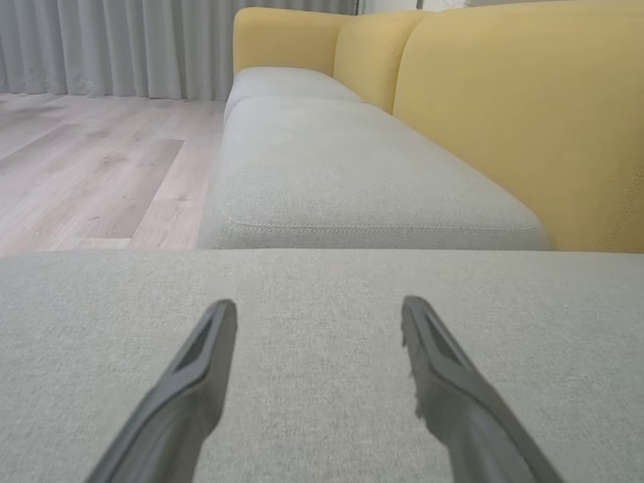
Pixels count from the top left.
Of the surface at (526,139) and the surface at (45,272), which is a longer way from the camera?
The surface at (526,139)
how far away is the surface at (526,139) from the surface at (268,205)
1.8 feet
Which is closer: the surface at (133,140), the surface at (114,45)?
The surface at (133,140)
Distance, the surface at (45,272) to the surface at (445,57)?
3.8 feet
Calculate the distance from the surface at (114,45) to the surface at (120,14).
0.8 feet
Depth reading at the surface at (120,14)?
10.7 feet
